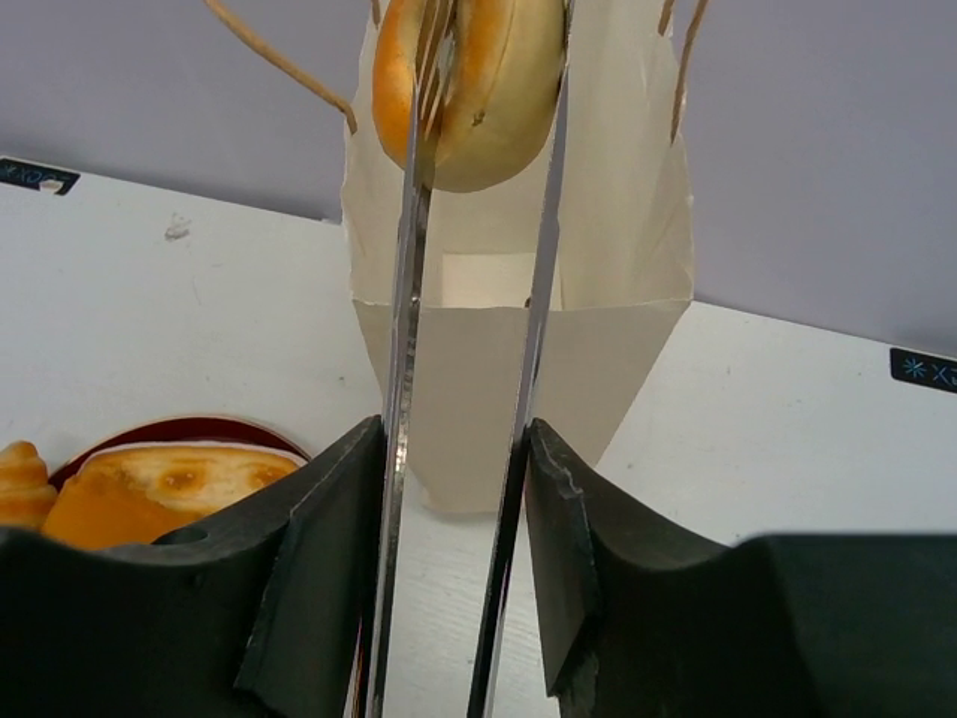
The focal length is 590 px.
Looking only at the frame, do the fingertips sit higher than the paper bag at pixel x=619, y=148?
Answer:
no
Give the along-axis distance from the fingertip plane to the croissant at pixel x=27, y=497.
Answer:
11.5 cm
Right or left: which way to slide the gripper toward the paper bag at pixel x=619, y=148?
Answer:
right
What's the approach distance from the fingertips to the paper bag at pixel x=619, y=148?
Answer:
27.1 cm
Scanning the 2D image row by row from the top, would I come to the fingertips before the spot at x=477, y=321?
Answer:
no
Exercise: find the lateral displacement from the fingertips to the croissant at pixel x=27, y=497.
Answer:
33.2 cm to the left
